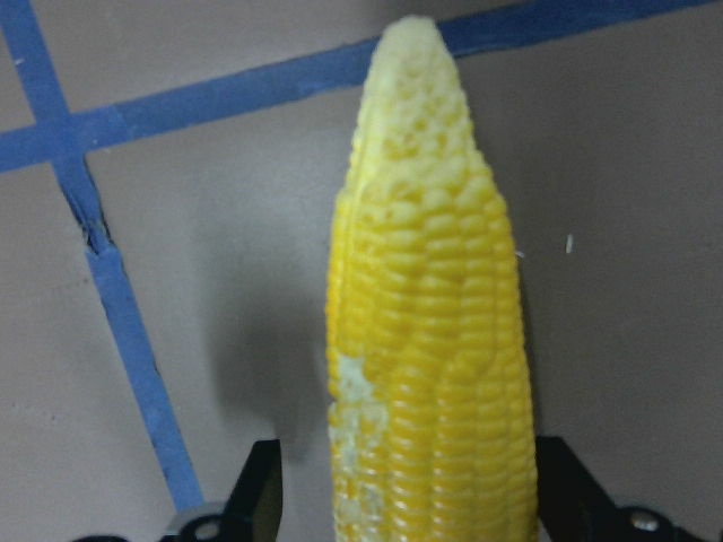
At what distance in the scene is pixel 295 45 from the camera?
0.13 metres

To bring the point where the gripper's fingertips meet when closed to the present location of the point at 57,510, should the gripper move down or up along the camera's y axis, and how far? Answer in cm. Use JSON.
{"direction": "down", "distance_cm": 2.1}

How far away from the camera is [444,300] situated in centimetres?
10.3

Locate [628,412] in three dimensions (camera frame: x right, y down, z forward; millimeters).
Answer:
(77, 41, 153)

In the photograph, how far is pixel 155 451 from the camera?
0.16 metres

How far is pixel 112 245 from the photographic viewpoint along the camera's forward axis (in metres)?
0.15

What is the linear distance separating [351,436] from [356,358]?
18 mm

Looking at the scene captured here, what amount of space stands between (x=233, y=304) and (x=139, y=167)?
0.145ft

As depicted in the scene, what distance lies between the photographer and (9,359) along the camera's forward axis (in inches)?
6.17

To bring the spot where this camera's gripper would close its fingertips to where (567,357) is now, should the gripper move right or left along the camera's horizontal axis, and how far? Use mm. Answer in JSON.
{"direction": "right", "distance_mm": 45}

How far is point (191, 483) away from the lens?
0.17 m

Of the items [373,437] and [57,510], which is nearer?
[373,437]

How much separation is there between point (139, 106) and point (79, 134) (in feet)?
0.06

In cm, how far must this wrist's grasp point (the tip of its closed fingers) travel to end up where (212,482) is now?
6.1

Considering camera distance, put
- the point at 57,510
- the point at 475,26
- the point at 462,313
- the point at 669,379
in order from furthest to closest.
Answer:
the point at 57,510 > the point at 669,379 > the point at 475,26 > the point at 462,313

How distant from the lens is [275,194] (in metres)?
0.14

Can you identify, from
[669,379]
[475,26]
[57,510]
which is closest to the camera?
[475,26]

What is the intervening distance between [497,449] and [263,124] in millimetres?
96

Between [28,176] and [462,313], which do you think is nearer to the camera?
[462,313]

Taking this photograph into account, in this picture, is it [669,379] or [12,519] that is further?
[12,519]

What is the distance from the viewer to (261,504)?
0.382 feet

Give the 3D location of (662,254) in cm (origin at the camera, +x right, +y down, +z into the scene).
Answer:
(8.0, -0.5, 14.0)

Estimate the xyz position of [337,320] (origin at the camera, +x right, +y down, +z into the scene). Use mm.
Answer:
(-6, 10, 114)

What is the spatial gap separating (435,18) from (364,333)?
79mm

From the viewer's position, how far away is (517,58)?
0.421ft

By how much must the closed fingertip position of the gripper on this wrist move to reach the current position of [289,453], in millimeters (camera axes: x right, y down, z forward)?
(-35, -2, 1)

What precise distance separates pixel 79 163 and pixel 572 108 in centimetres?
12.9
